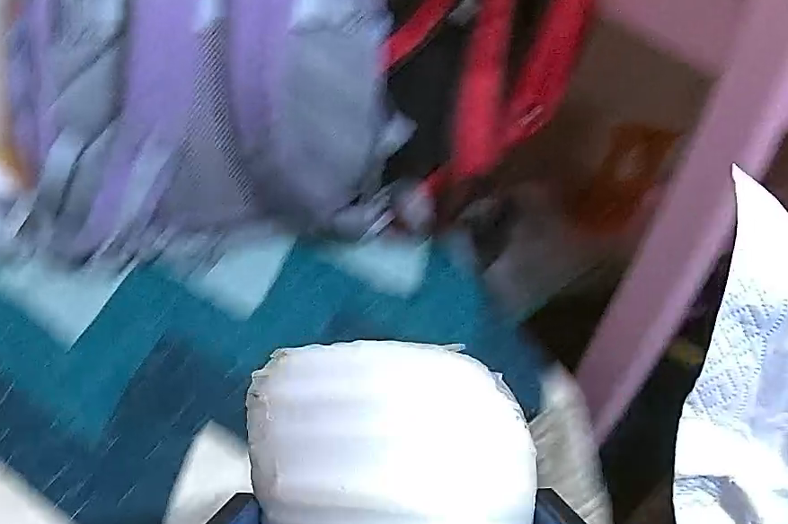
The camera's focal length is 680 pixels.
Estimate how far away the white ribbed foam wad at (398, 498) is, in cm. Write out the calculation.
Actual size ≈ 5.4 cm
Edges: (262, 511), (538, 486)
Size in the image = √((538 - 262)² + (511 - 486)²) = 277 px
Distance from the camera = focal length · actual size / size in the image = 680 · 5.4 / 277 = 13.3 cm
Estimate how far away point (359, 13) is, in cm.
57.3
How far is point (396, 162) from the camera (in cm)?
60.8
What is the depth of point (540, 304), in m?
0.802
